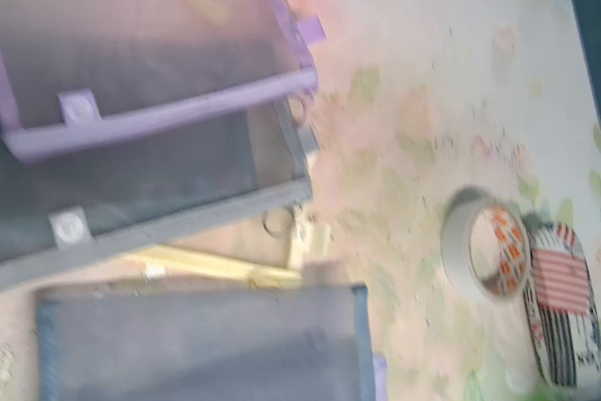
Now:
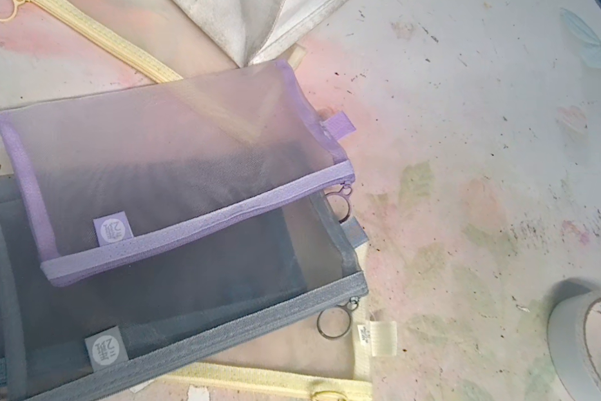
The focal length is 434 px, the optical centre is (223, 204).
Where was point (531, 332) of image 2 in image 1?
[430, 228]
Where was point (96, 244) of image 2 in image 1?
[61, 120]
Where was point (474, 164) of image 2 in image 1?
[417, 74]
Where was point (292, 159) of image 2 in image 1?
[262, 58]
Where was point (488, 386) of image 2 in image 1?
[391, 268]
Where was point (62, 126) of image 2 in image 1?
out of view
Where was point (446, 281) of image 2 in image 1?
[375, 180]
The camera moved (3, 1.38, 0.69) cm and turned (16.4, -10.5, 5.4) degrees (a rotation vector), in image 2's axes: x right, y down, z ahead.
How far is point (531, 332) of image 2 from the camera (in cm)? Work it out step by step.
Same point in image 1: (430, 228)
Lens distortion: small, but non-square pixels can throw off triangulation
Depth: about 34.0 cm
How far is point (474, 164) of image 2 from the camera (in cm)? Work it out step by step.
Same point in image 1: (417, 74)
Lens distortion: small, but non-square pixels can throw off triangulation
Depth: about 39.4 cm
